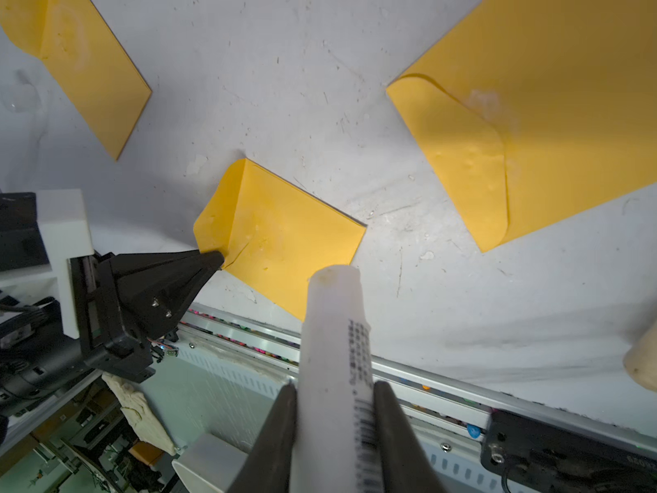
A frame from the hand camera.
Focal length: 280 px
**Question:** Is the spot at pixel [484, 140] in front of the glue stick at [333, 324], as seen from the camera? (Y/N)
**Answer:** N

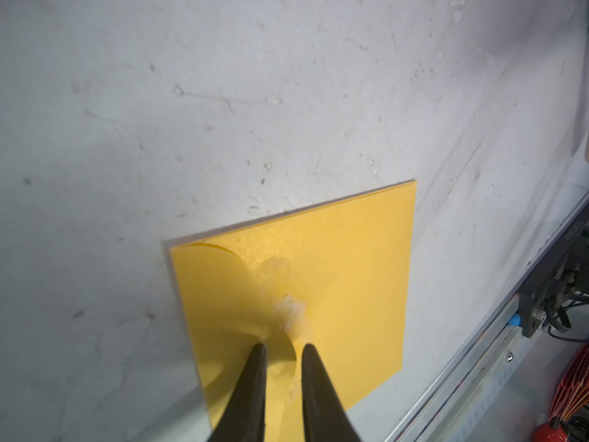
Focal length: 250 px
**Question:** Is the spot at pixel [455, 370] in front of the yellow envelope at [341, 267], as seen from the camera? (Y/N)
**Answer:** N

